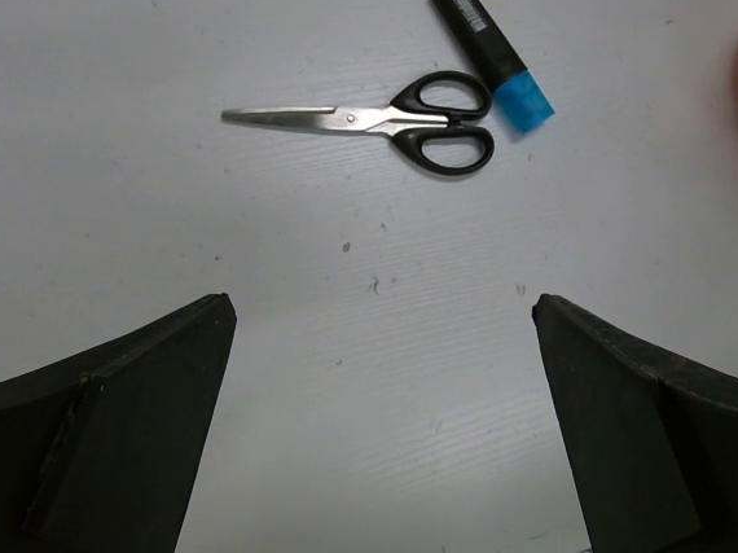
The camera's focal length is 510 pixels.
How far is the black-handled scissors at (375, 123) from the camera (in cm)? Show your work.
Real span ≈ 13.1 cm
Endpoints: (237, 123), (464, 123)
Apparent span = 464 − 237 = 227 px
Depth = focal length × real span / apparent span = 510 × 13.1 / 227 = 29.4 cm
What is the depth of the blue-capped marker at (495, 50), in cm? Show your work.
Real span ≈ 2.4 cm
Endpoints: (474, 64), (508, 42)
Apparent span = √((508 − 474)² + (64 − 42)²) = 40 px
Depth = focal length × real span / apparent span = 510 × 2.4 / 40 = 30.6 cm
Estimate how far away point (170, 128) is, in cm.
27.4
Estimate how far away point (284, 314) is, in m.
0.277
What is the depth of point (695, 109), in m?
0.348
